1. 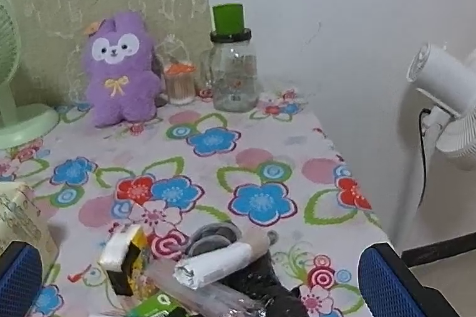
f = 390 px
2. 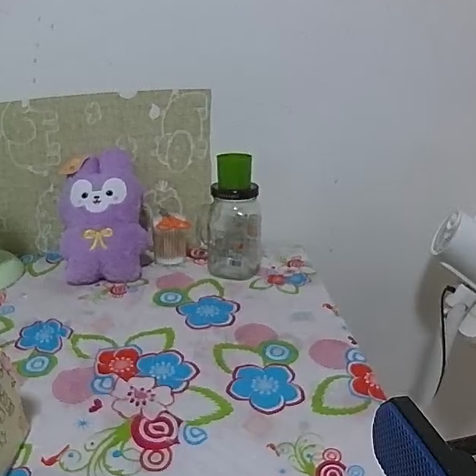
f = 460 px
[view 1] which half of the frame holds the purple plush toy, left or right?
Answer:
Left
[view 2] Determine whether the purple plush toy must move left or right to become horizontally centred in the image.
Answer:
Right
